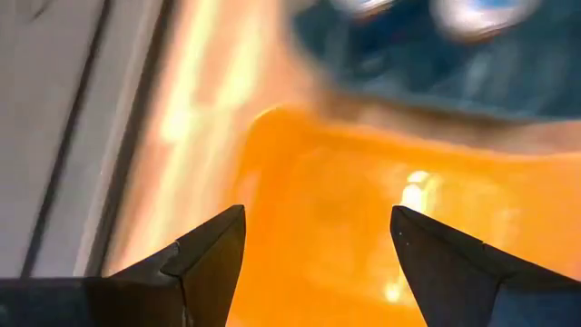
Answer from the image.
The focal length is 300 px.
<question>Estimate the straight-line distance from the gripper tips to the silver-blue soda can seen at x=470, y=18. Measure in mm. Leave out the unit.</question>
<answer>177</answer>
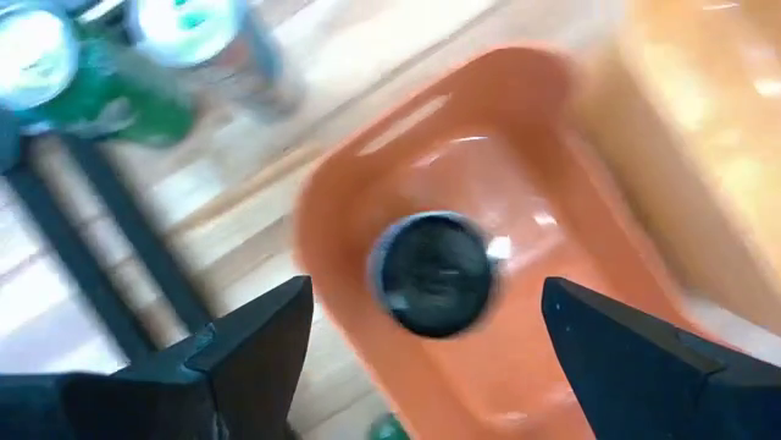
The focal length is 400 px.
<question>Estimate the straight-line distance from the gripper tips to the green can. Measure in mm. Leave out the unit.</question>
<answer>223</answer>
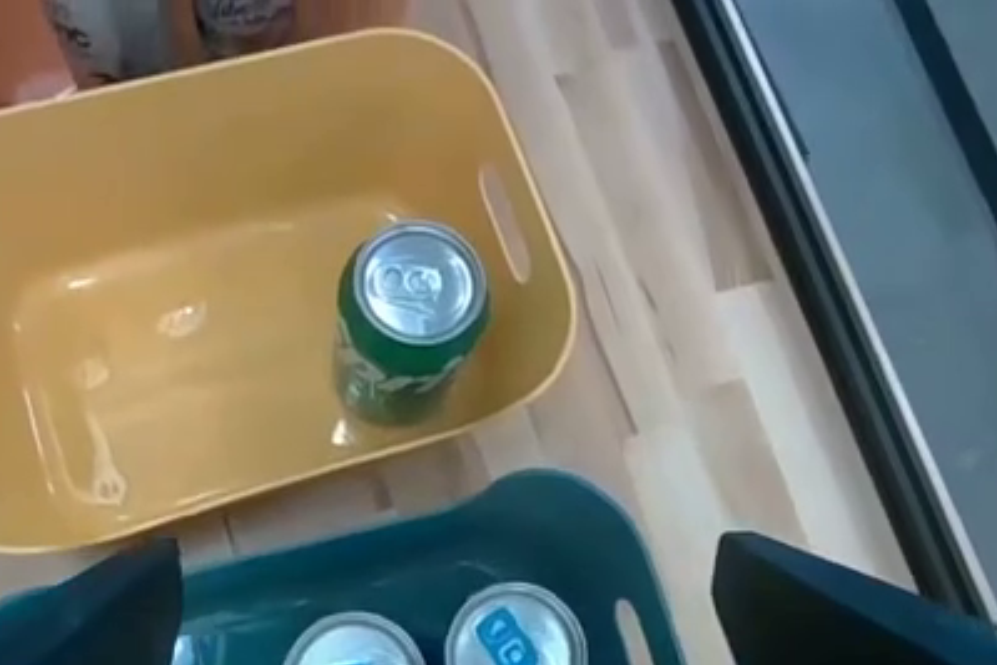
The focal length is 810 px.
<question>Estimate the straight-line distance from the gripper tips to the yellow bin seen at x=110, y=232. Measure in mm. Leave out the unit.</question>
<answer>376</answer>
